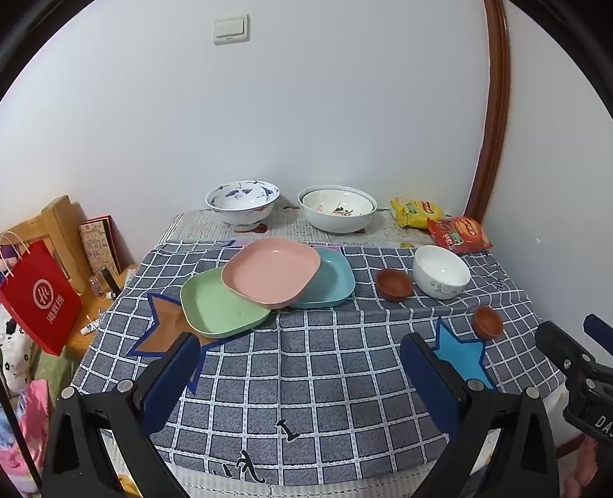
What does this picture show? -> Two black robot arms reach over a table with a dark checked cloth, on which there are coloured plates, bowls and snack bags.
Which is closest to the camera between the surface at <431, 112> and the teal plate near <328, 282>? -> teal plate near <328, 282>
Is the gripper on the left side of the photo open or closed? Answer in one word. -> Open
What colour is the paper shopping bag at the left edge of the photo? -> Red
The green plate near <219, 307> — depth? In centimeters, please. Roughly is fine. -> 37
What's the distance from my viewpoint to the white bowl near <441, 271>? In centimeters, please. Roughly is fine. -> 43
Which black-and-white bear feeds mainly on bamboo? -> The giant panda
